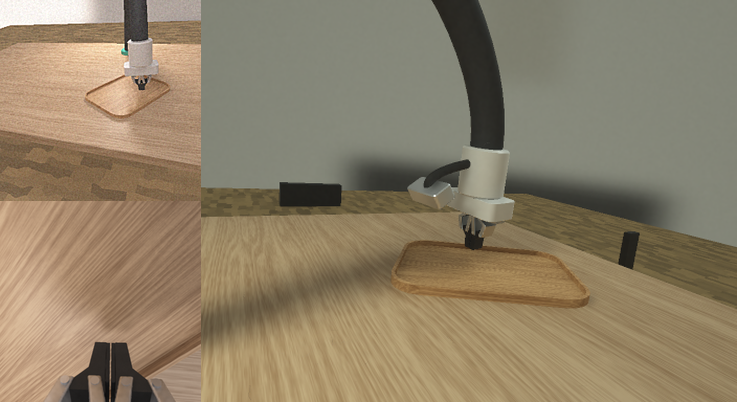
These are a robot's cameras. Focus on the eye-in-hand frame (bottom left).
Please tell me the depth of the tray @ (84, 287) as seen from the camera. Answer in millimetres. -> 119 millimeters
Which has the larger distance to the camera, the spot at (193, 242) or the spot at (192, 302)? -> the spot at (192, 302)
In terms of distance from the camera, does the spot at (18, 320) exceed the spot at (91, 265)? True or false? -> true
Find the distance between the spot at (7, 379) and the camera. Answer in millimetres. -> 174 millimeters
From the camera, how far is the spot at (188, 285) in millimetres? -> 119 millimeters
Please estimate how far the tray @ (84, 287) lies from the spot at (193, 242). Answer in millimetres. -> 69 millimeters
